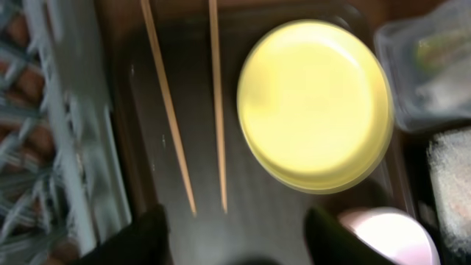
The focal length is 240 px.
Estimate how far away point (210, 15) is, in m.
0.26
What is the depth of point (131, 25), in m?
0.24
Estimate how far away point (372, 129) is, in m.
0.29
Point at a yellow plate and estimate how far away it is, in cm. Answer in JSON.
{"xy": [314, 107], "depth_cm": 28.1}
